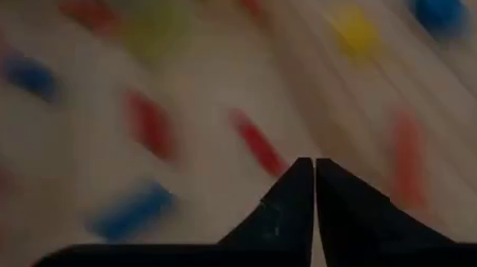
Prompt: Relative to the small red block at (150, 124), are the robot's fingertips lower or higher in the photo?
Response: lower

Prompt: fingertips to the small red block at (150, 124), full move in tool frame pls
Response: left by 13.8 centimetres / down by 7.0 centimetres / forward by 21.1 centimetres

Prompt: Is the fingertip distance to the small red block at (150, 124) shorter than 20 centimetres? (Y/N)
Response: N

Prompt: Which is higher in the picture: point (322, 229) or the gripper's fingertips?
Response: the gripper's fingertips

